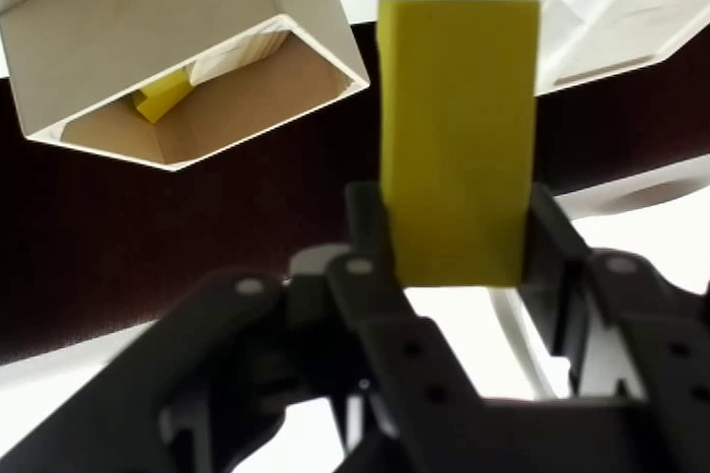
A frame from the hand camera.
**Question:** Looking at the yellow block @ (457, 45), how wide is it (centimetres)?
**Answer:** Around 2.9 centimetres across.

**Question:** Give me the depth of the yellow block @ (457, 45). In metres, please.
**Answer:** Roughly 0.141 metres.

